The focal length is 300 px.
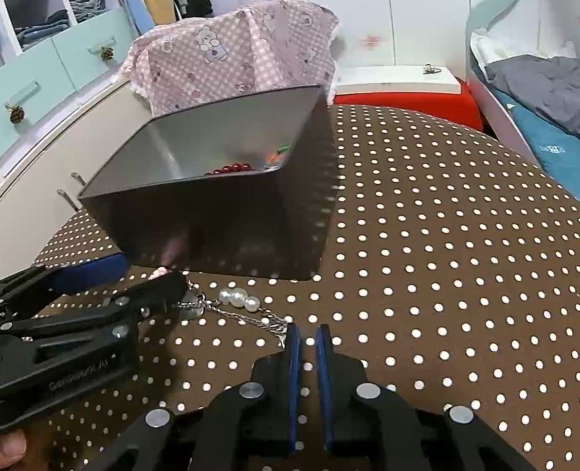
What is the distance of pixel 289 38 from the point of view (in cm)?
90.0

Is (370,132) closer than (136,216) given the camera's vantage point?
No

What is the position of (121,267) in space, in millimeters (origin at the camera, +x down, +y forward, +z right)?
(21, 190, -121)

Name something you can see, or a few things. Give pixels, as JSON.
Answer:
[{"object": "pearl chain bracelet", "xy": [239, 304]}]

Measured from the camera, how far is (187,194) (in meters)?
0.12

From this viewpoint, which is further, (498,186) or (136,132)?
(136,132)

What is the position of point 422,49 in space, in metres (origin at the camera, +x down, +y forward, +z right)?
(-0.940, 1.181, 0.638)

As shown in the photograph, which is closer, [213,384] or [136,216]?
[213,384]

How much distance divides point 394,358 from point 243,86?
2.980ft

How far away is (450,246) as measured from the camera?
0.15m

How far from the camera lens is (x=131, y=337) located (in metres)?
0.10

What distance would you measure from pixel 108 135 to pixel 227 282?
0.89m

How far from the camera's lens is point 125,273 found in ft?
0.64

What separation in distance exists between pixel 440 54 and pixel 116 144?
4.808 ft

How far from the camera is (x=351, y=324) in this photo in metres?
0.13

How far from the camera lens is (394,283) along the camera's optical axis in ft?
0.46

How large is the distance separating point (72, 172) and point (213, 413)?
34.83 inches

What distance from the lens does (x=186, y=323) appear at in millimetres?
155
